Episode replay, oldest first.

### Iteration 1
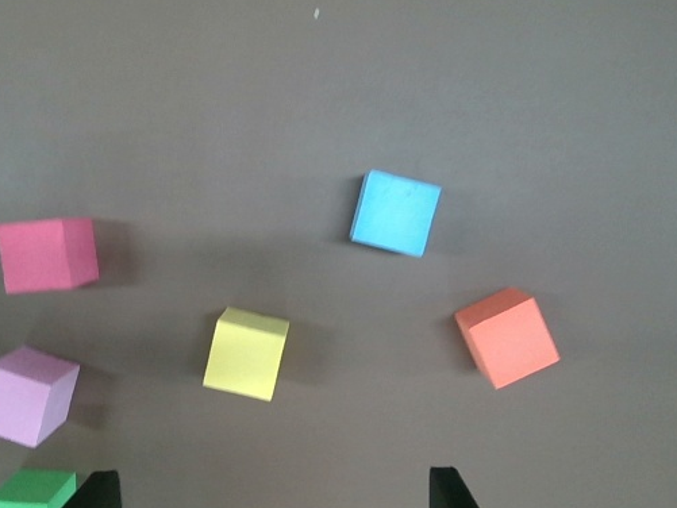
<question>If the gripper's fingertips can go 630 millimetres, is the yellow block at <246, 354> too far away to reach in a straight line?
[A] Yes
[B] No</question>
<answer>[B] No</answer>
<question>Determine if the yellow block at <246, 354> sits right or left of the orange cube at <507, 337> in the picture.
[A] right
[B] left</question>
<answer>[B] left</answer>
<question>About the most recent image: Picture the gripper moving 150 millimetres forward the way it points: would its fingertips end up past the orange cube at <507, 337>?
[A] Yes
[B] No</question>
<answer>[B] No</answer>

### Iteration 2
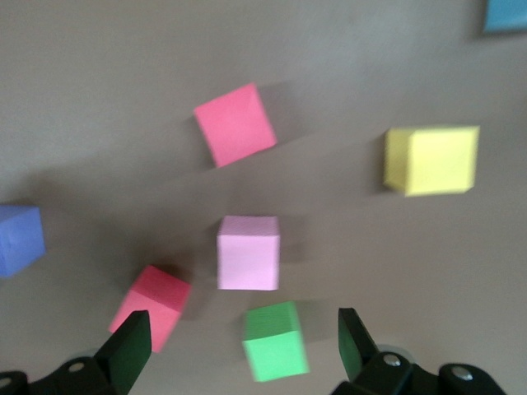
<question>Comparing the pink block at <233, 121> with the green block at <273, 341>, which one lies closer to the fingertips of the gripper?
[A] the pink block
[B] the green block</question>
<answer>[A] the pink block</answer>
